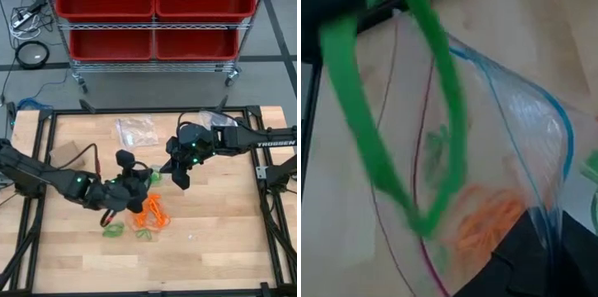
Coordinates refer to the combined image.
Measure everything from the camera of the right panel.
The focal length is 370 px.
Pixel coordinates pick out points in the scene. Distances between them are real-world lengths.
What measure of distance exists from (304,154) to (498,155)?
0.298 meters

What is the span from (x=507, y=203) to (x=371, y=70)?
30.9cm

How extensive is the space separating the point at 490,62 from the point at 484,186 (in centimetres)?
15.6

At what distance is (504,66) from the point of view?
16.93 inches

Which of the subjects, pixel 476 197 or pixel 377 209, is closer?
pixel 476 197

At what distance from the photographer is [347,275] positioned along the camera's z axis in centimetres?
40.9

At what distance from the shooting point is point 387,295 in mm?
373

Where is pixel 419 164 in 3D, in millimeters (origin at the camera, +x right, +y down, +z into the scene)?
(-32, 18, 428)

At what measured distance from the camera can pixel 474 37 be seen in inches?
18.76

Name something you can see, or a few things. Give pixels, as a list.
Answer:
- clear bag (515, 149)

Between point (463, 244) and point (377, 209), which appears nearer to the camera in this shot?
point (463, 244)

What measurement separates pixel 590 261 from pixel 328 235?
0.424 m

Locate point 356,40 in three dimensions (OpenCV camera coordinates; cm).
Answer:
(-14.0, -16.6, 60.6)

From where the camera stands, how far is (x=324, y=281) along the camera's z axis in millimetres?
422

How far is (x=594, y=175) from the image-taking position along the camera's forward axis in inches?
12.22

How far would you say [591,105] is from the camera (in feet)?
1.145

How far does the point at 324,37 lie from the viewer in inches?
3.07

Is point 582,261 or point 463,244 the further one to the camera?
point 463,244
